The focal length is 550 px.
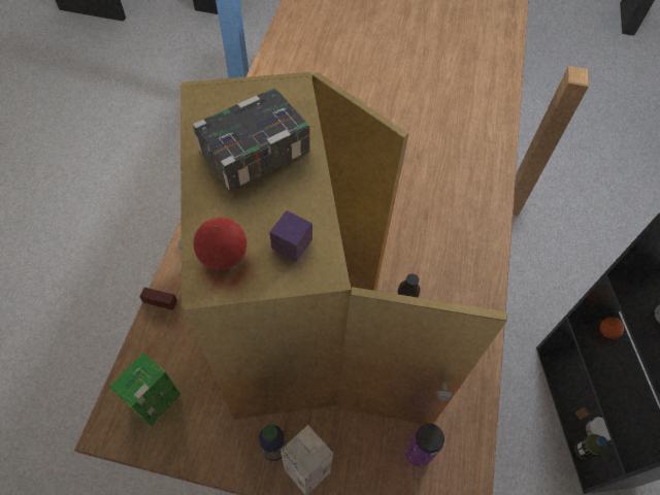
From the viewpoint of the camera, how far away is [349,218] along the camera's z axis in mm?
1289

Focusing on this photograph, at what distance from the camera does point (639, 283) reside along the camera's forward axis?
5.314 feet

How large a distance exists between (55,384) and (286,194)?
1.589 metres

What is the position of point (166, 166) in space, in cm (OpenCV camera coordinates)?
(-76.0, -37.7, 258.1)

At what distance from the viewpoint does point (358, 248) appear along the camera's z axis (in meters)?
1.352

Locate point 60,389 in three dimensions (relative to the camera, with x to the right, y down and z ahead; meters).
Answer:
(-0.982, 0.516, 2.021)

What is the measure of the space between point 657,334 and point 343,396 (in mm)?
941

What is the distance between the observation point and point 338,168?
118.1 centimetres

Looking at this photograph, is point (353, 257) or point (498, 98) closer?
point (353, 257)

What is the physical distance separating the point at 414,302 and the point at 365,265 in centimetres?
59.5

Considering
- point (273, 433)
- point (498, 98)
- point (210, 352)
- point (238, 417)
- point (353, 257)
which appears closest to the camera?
point (210, 352)

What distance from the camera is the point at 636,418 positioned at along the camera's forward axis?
5.606ft

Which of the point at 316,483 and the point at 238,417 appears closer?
the point at 316,483

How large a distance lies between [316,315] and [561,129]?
5.063ft

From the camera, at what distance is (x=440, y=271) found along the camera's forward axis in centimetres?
148.8

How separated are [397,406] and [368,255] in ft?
1.173

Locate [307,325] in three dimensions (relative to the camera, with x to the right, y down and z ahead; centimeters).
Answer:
(-3.5, 12.4, 88.3)

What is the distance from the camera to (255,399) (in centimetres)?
116.8

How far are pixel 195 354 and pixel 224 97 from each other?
650 millimetres

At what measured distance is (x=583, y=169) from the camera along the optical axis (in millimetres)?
2634

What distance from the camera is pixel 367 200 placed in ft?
3.866

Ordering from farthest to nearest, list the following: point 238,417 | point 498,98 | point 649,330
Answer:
1. point 498,98
2. point 649,330
3. point 238,417

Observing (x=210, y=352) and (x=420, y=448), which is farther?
(x=420, y=448)
